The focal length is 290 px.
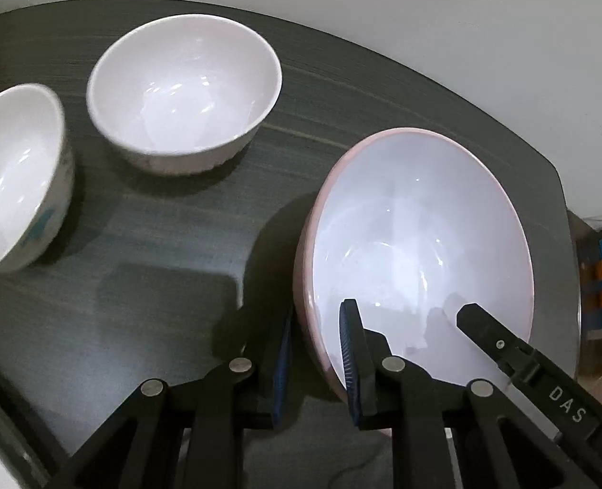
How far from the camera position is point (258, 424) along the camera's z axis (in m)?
0.067

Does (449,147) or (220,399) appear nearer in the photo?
(220,399)

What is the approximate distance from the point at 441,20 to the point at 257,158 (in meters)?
0.260

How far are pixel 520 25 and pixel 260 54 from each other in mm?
301

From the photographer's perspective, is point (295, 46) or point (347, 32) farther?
point (347, 32)

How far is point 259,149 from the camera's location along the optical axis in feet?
0.641

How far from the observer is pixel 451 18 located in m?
0.217

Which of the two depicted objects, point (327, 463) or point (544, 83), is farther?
point (544, 83)

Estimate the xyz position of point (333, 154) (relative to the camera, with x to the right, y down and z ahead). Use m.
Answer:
(0.024, -0.068, 0.215)

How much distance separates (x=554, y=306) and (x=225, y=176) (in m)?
0.446

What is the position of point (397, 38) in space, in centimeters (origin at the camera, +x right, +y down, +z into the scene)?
(10.8, -23.6, 26.4)

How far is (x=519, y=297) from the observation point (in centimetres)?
14.9

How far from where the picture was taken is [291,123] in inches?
8.21

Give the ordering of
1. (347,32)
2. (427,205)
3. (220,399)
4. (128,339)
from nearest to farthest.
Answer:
(220,399) → (128,339) → (427,205) → (347,32)

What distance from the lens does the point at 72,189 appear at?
14.5 cm

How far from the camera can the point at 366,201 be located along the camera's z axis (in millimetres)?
174

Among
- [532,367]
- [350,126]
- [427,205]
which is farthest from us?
[350,126]

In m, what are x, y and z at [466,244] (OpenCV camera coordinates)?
(0.113, 0.001, 0.179)

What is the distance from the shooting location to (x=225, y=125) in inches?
7.13

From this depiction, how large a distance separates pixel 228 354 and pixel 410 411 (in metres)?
0.126

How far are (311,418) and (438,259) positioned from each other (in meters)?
0.138

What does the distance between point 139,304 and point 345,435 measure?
0.158 meters

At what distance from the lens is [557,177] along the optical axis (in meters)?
0.394
